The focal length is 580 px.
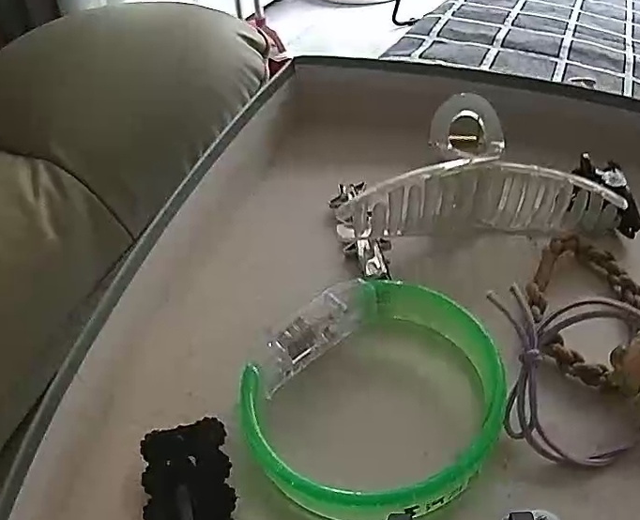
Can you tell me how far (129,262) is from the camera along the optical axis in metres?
0.19

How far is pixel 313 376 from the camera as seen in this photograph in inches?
6.91

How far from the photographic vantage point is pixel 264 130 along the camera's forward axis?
0.25 m

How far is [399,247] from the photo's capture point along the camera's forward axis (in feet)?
0.69

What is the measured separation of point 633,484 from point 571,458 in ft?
0.07

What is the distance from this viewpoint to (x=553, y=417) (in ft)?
0.51

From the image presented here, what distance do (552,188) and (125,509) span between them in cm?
17.7

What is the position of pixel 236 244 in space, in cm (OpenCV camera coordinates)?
(-3.2, -0.7, 22.2)

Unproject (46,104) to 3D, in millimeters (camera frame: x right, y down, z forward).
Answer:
(-266, -157, 502)

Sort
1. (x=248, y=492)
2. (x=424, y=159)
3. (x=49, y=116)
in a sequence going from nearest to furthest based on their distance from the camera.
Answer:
1. (x=248, y=492)
2. (x=424, y=159)
3. (x=49, y=116)

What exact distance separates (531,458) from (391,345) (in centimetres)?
5.6

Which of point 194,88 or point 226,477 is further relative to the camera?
point 194,88

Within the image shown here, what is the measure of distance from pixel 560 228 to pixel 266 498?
0.14 metres

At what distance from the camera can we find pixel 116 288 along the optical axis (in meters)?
0.18

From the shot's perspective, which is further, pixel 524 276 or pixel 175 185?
pixel 175 185

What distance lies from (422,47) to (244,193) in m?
0.18

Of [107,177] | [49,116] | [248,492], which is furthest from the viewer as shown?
[49,116]

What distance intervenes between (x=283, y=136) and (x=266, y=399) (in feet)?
0.45

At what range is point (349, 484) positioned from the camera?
149 mm

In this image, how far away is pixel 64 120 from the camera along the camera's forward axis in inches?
18.72

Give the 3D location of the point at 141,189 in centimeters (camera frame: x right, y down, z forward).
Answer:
(-14.9, -6.2, 46.3)

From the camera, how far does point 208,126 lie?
1.628 ft

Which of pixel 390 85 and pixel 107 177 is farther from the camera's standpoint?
pixel 107 177
